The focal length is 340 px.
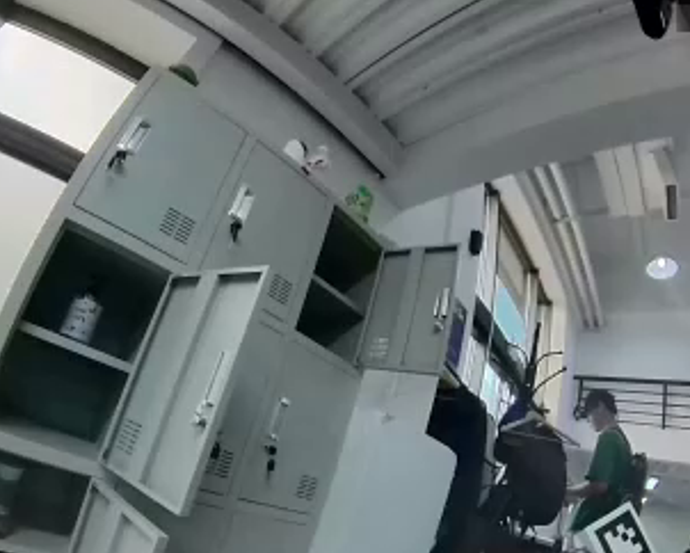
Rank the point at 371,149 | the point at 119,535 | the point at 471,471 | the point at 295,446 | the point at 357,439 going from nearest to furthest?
the point at 119,535 → the point at 295,446 → the point at 357,439 → the point at 471,471 → the point at 371,149

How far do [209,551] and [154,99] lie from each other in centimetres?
108.7

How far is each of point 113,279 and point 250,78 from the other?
133.3cm

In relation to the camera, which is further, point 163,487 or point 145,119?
point 145,119

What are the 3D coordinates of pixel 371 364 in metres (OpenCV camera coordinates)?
(0.083, 0.252, 1.017)

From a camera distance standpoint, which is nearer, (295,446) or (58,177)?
(295,446)

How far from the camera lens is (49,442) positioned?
0.435m

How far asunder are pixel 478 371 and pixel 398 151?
239.0 cm

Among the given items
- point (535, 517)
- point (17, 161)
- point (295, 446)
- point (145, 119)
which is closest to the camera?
point (145, 119)

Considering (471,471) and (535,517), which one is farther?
(471,471)

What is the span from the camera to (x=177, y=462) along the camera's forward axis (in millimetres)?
416

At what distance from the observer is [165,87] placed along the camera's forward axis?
0.776 m

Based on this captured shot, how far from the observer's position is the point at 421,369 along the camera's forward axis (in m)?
0.941

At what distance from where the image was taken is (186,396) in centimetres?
49.0

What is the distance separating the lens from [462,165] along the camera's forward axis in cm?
190.7

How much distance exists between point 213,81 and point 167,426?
1549 millimetres

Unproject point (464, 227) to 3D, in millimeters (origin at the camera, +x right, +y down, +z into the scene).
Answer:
(963, -413, 2971)

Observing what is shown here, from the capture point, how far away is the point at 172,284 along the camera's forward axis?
66.9 cm

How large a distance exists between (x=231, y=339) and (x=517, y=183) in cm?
491.2

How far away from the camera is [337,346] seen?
1.177 meters

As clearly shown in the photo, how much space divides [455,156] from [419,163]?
23.4 centimetres

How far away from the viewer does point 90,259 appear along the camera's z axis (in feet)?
2.152

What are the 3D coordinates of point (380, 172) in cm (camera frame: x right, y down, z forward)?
(21.7, -61.5, 218.4)
